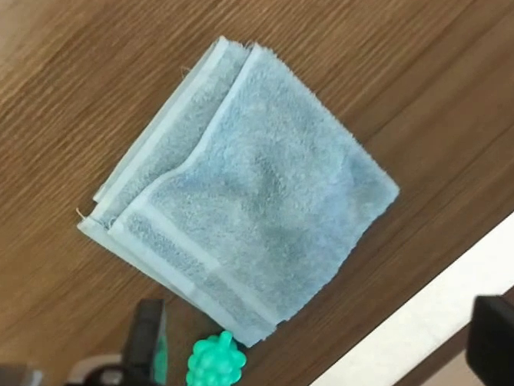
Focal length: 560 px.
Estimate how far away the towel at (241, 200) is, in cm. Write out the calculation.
Real size ≈ 17.8 cm
Edges: (171, 289), (319, 101)
Size in the image = √((319 - 171)² + (289 - 101)²) = 239 px
Distance = focal length · real size / size in the image = 560 · 17.8 / 239 = 41.7 cm
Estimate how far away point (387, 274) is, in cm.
47.3
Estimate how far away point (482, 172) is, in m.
0.450
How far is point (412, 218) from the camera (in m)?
0.457
